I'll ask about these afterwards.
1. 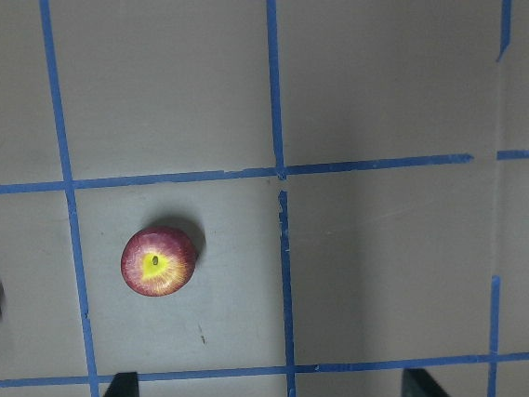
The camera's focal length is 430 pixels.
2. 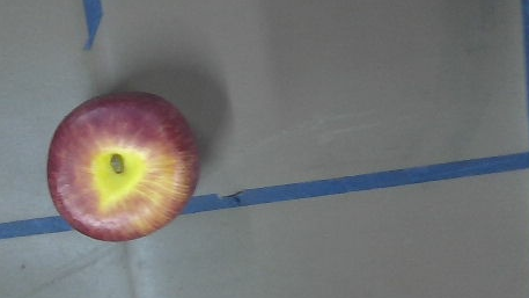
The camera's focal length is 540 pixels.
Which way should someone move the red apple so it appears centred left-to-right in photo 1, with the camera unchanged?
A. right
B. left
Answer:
A
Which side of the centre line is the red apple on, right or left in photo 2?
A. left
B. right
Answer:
A
